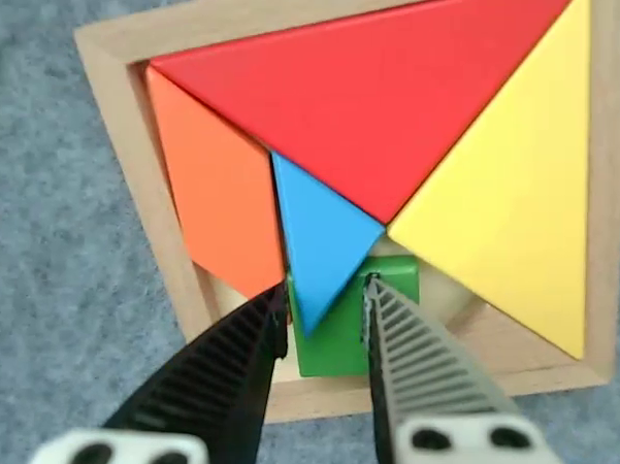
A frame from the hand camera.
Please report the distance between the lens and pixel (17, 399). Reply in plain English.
Pixel (17, 399) lies at roughly 15.9 cm from the camera.
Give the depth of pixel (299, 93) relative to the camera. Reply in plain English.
Pixel (299, 93) is at a depth of 10.5 cm.
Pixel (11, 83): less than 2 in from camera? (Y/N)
N
